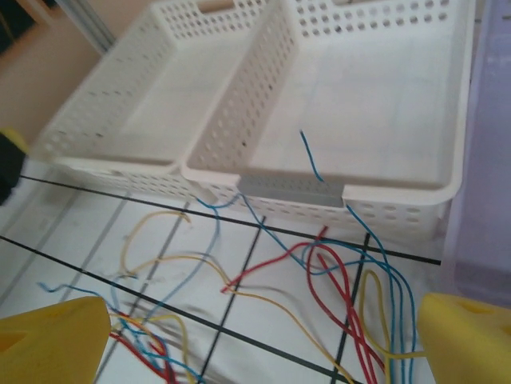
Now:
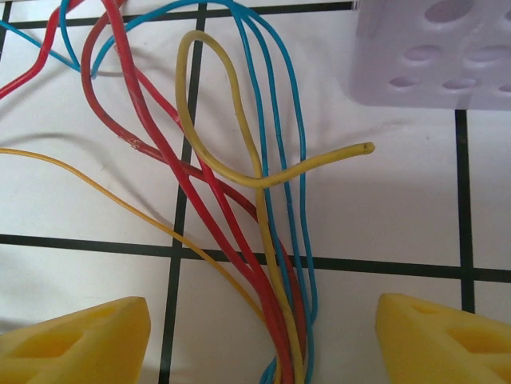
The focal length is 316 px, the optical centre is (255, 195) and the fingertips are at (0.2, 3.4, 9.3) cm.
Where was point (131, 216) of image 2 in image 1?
[313, 346]
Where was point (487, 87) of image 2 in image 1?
out of view
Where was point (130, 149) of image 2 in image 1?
[324, 314]
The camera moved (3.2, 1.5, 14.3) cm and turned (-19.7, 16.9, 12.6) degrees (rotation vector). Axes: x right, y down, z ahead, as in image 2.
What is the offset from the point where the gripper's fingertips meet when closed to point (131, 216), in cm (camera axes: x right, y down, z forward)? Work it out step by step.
Match in image 1: (313, 346)
Lens distortion: small
Without the rotation = (313, 346) rotated by (19.7, -16.9, -12.6) degrees = (235, 221)
Shift in x = 235 − 131 = 104 px
Pixels from centre = 235 − 255 = -20 px
Depth = (focal length × move right − pixels from centre × move ahead) ÷ shift = (316 × 3.2 − (-20) × 14.3) ÷ 104 = (1011.2 − (-286)) ÷ 104 = 1297.2 ÷ 104 = 12.5 cm
Right of the camera = (x − centre x) × depth ÷ focal length = (131 − 255) × 12.5 ÷ 316 = -4.9 cm
Down from the camera = (y − centre y) × depth ÷ focal length = (216 − 195) × 12.5 ÷ 316 = 0.8 cm
From the fingertips = (right, down, depth) − fingertips = (-4.9, 0.8, 12.5) − (0.2, 3.4, 9.3) = (-5.1, -2.6, 3.2) cm
Would closing now pinch that exact spot? no
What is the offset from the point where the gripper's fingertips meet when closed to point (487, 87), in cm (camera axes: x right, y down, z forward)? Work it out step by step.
Match in image 1: out of view, so can't triangulate
Depth ≈ 9.0 cm
Right of the camera = (x − centre x) × depth ÷ focal length = (487 − 255) × 9.0 ÷ 316 = 6.6 cm
Down from the camera = (y − centre y) × depth ÷ focal length = (87 − 195) × 9.0 ÷ 316 = -3.1 cm
From the fingertips = (right, down, depth) − fingertips = (6.6, -3.1, 9.0) − (0.2, 3.4, 9.3) = (6.4, -6.5, -0.3) cm
Would closing now pinch that exact spot? no
